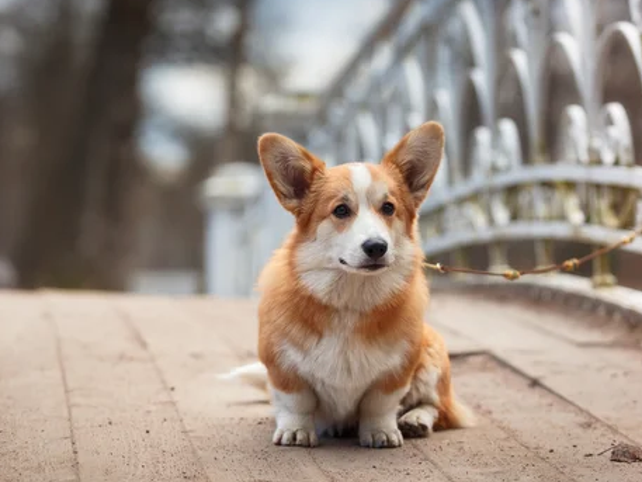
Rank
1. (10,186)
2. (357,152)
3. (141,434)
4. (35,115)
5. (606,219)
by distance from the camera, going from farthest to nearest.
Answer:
(10,186), (35,115), (357,152), (606,219), (141,434)

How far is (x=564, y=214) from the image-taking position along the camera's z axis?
4.94 metres

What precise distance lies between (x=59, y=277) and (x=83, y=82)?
3.17 m

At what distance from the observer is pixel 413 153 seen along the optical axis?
125 inches

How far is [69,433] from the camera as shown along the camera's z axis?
9.90ft

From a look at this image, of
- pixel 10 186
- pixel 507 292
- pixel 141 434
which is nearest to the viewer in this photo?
pixel 141 434

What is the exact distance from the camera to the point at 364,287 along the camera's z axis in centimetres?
303

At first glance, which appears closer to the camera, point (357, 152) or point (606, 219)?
point (606, 219)

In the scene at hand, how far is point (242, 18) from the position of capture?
657 inches

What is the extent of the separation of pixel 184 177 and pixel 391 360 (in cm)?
2652

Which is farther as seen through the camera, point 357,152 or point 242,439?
point 357,152

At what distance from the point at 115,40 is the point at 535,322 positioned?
10049 millimetres

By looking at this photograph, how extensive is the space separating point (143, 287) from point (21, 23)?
11.5 metres

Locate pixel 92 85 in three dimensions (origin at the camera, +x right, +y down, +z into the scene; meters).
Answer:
(-2.81, -1.91, 13.73)

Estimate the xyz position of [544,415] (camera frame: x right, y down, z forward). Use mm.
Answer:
(664, 518, 3272)

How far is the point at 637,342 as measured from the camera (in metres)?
4.11

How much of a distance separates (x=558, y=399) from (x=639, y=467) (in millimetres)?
731

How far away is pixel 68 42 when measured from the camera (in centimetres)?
2196

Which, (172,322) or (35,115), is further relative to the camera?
(35,115)

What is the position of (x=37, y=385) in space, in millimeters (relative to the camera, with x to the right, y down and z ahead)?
(-918, 468, 3619)

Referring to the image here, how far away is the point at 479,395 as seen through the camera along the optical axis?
3575 millimetres

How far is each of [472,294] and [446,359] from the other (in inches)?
97.3

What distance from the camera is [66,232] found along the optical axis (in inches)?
541
